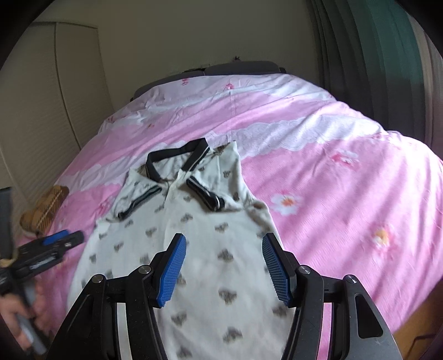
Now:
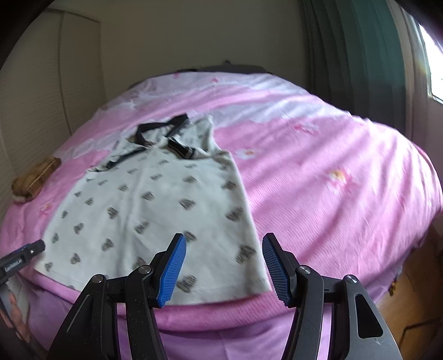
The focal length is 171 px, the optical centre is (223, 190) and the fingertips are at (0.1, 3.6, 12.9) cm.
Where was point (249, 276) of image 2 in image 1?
out of view
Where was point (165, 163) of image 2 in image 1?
[189, 220]
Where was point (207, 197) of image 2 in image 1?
[249, 286]
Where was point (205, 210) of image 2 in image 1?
[249, 303]
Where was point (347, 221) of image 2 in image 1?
[383, 299]
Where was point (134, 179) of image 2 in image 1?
[156, 248]
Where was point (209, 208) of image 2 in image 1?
[253, 300]
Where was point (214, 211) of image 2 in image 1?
[259, 303]
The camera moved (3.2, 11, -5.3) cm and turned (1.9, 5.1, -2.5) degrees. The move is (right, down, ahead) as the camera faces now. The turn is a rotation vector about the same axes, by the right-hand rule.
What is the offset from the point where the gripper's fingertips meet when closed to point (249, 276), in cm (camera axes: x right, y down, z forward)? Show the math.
Same point in image 1: out of view, so can't triangulate
Depth ≈ 14.9 cm
Right of the camera ≈ 2.5 cm
Down from the camera ≈ 8.4 cm
From the fingertips = (right, down, depth) − fingertips = (2.5, 8.4, 14.9) − (0.1, 3.6, 12.9) = (2.4, 4.8, 2.0) cm
Between the fingers? no
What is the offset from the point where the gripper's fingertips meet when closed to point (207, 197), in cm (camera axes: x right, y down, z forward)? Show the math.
Same point in image 1: (249, 286)
Lens distortion: too large to triangulate
Depth ≈ 22.8 cm
Right of the camera = (x − centre x) × depth / focal length = (207 − 223) × 22.8 / 171 = -2.1 cm
Down from the camera = (y − centre y) × depth / focal length = (197 − 190) × 22.8 / 171 = 0.9 cm
From the fingertips = (right, down, depth) − fingertips = (-2.1, 0.9, 22.8) − (0.1, 3.6, 12.9) = (-2.2, -2.7, 9.9) cm
Between the fingers? no
